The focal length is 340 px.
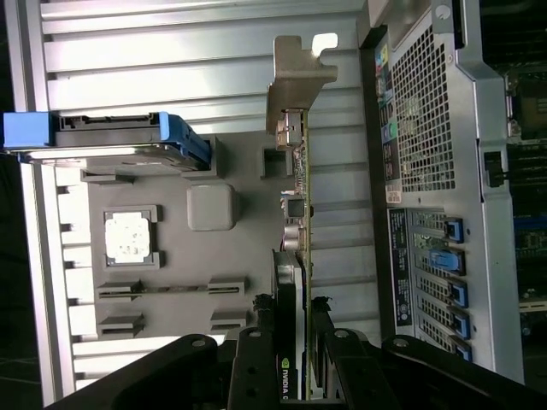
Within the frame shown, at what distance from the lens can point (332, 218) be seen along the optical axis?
355 mm

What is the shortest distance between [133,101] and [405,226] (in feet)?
1.02

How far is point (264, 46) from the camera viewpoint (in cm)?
35.1

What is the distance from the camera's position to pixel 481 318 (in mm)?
195

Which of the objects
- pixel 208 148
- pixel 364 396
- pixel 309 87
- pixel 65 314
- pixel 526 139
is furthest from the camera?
pixel 65 314

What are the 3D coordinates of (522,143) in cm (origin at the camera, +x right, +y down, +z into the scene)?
(25.1, -6.6, 33.4)

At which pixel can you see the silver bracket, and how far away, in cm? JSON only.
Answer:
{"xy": [299, 77], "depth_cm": 12.5}

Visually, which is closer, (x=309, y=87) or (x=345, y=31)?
(x=309, y=87)

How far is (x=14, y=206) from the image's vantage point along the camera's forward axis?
3.946 feet

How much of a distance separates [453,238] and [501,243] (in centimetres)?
3.0

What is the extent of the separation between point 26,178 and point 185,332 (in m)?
0.23

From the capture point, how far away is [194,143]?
0.25 meters

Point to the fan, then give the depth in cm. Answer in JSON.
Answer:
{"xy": [284, 291], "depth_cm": 14.2}

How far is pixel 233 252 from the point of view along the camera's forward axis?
1.148 ft

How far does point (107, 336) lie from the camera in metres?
0.33

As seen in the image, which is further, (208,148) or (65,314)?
(65,314)

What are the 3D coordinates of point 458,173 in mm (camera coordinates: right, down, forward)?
(115, -22, 206)

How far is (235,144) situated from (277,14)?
5.70 inches

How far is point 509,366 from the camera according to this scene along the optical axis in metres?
0.19
